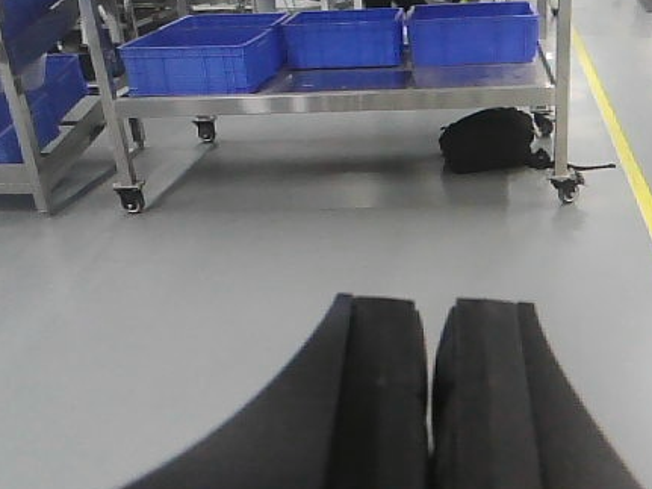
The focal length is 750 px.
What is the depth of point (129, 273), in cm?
208.4
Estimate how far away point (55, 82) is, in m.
2.65
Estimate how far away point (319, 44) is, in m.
2.55
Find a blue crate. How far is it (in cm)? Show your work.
Pixel: (204, 53)
Opposite edges: (123, 56), (283, 52)
Apparent size = √((283 - 123)² + (56 - 52)²) = 160 px
Physical size ≈ 51.1 cm
Depth = focal length · physical size / apparent size = 750 · 51.1 / 160 = 239.5 cm
